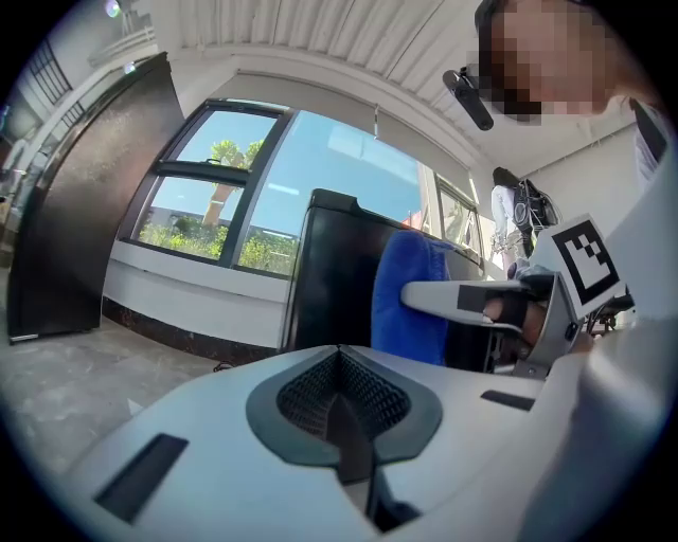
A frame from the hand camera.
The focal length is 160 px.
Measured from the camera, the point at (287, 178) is 107.3cm away.
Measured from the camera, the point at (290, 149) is 111.6cm away.
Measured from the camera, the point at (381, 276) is 16.0cm away.
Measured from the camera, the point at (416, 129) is 159.3cm away.
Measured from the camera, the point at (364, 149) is 138.6cm away.
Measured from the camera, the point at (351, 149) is 132.6cm away.
